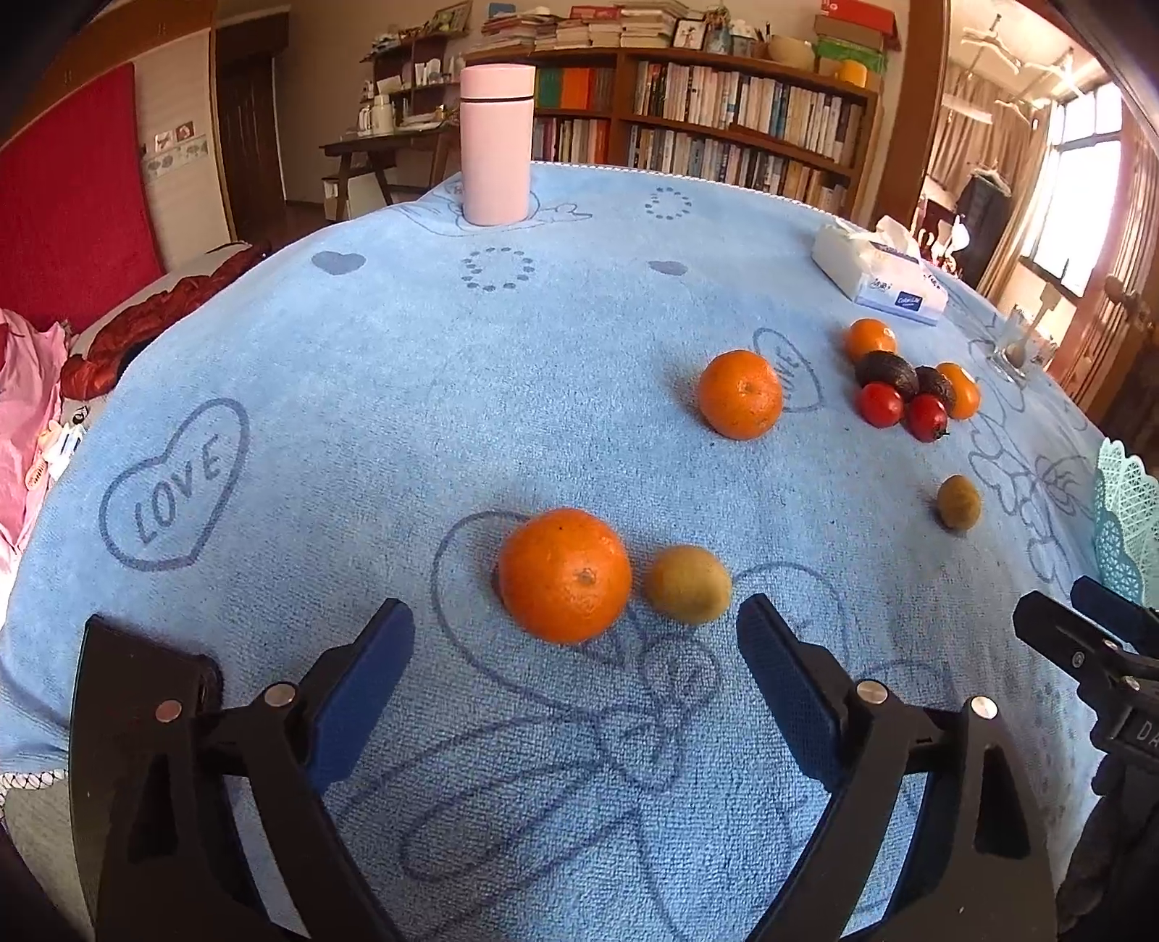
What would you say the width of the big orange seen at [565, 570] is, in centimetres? It measures about 3.7 cm.
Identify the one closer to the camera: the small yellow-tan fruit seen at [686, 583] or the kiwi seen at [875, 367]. Closer: the small yellow-tan fruit
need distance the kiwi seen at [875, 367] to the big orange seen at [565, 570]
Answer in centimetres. Around 22.1 cm, point to point.
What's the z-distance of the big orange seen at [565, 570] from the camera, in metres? About 0.116 m from the camera.
